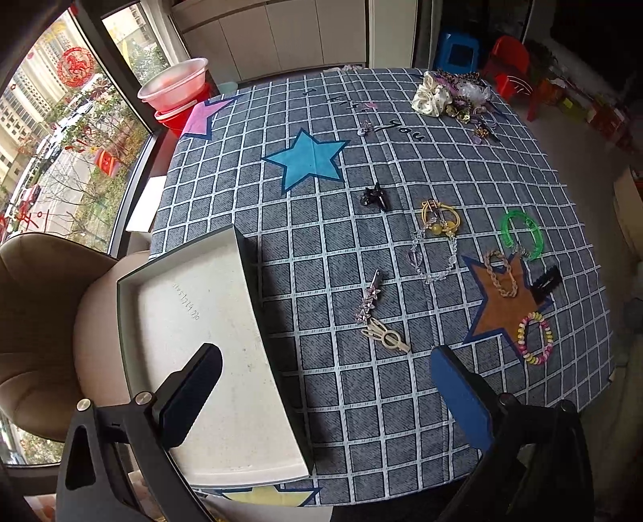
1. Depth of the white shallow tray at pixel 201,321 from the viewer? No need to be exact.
275mm
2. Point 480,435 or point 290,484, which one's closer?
Point 480,435
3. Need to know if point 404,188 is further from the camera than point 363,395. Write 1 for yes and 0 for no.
1
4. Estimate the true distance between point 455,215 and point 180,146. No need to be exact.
511mm
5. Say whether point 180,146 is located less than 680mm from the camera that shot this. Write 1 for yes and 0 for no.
1
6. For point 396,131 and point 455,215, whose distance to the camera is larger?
Point 396,131
